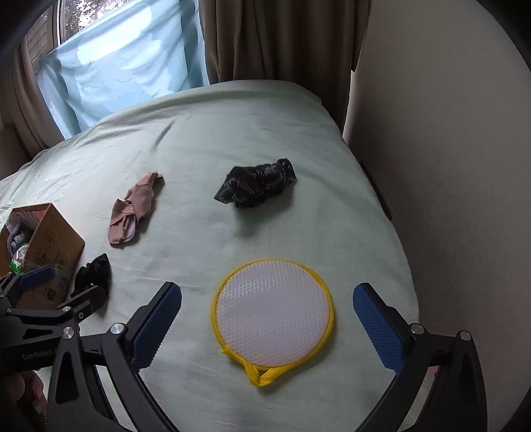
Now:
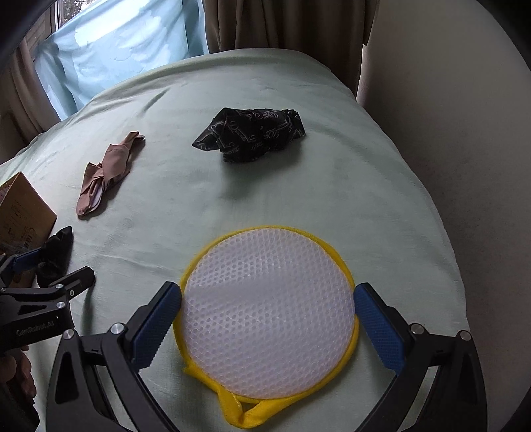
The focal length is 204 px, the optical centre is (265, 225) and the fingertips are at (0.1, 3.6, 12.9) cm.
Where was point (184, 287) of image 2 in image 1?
[217, 299]
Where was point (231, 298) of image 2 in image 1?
[249, 304]
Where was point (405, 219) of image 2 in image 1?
[370, 246]
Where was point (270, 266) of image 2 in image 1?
[275, 284]
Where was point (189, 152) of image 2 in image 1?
[206, 195]
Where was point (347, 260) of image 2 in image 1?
[325, 280]
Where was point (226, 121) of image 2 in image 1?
[238, 181]
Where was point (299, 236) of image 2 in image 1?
[293, 265]
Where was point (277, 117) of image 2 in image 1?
[275, 172]
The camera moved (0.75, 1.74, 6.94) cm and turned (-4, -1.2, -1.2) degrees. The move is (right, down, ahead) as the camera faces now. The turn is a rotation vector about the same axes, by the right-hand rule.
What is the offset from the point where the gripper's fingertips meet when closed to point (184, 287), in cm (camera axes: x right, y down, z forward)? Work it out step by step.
In image 1: (217, 299)
Lens distortion: too large to triangulate
Depth by eye ≈ 10.9 cm
Right of the camera ≈ -4.7 cm
Down from the camera ≈ 3.6 cm
From the fingertips = (right, down, depth) - fingertips = (-4.7, 3.6, 10.9) - (0.1, 3.6, 12.9) = (-4.8, 0.0, -2.0) cm
Between the fingers? maybe
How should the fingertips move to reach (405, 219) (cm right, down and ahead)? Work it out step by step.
In image 1: (370, 246)
Lens distortion: too large to triangulate
Depth by eye ≈ 14.0 cm
Right of the camera ≈ 11.6 cm
Down from the camera ≈ -0.5 cm
From the fingertips = (right, down, depth) - fingertips = (11.6, -0.5, 14.0) - (0.1, 3.6, 12.9) = (11.5, -4.1, 1.1) cm
Between the fingers? no
